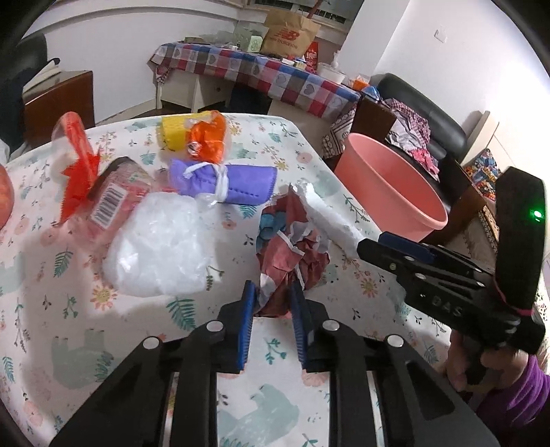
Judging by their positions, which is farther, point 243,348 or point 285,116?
point 285,116

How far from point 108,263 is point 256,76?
113.1 cm

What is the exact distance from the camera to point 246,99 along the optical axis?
1478 mm

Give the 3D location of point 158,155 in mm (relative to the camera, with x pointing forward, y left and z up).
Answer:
(202, 129, 87)

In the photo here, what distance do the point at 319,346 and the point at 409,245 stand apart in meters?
0.151

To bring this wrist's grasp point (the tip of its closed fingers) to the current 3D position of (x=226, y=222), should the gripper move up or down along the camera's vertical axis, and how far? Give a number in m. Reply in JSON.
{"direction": "up", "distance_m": 0.044}

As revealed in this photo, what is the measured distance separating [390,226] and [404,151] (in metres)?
1.030

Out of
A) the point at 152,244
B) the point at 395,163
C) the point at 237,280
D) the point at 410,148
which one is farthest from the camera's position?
the point at 410,148

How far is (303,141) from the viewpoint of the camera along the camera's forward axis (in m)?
0.298

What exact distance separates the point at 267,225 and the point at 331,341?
90 mm

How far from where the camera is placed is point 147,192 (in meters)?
0.115

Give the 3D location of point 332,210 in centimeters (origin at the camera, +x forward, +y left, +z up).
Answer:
(21.3, -6.1, 2.3)

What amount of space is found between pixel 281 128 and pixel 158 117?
18.8 cm

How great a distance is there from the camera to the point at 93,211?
9.9cm

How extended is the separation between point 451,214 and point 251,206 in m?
1.201

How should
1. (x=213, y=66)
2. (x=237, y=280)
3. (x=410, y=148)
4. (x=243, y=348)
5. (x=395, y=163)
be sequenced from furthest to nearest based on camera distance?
1. (x=410, y=148)
2. (x=213, y=66)
3. (x=395, y=163)
4. (x=237, y=280)
5. (x=243, y=348)

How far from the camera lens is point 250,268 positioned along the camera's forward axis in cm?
16.0

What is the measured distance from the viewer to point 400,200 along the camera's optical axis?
225mm

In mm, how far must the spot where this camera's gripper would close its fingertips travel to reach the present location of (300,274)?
20

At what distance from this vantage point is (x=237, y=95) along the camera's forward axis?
1.447 meters

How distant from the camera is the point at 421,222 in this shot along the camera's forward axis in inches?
9.00

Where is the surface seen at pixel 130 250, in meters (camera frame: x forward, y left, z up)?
(0.088, 0.072, -0.009)

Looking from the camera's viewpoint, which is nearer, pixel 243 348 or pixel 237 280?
pixel 243 348

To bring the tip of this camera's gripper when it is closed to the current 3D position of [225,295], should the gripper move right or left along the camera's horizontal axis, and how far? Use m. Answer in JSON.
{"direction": "left", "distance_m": 0.033}

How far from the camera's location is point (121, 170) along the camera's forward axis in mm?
111

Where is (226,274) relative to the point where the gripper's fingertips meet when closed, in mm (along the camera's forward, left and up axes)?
(20, 34, 5)

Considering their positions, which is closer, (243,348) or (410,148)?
(243,348)
